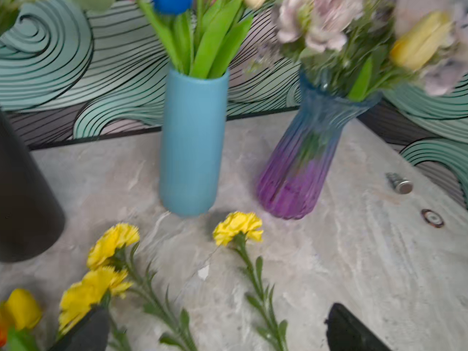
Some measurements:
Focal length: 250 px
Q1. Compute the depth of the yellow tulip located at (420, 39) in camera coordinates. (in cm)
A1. 21.6cm

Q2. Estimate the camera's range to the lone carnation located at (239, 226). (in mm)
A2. 357mm

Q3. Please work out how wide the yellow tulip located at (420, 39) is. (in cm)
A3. 3.0cm

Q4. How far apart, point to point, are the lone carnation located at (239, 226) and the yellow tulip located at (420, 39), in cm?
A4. 27.4cm

